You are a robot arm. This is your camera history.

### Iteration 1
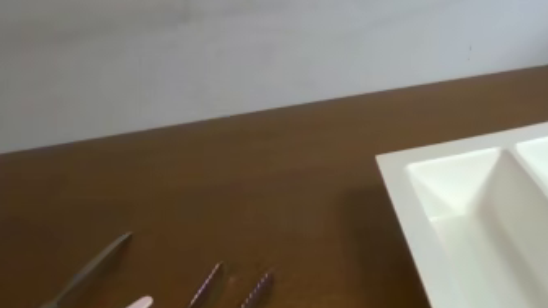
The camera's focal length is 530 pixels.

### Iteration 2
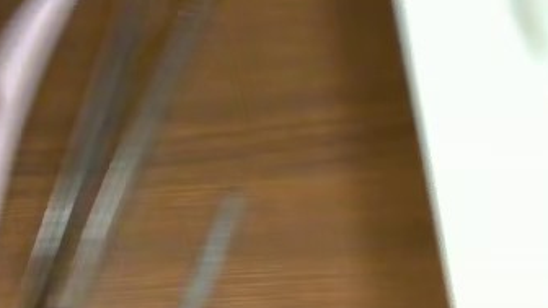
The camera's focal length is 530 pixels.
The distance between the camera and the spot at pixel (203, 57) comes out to 311 mm.
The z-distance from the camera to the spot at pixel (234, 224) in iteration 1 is 447 mm.
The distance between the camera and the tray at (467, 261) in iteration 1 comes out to 338 mm.
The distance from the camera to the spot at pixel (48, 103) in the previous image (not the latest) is 656 mm.
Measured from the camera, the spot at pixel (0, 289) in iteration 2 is 304 mm away.
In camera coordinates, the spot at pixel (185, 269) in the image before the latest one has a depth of 406 mm.
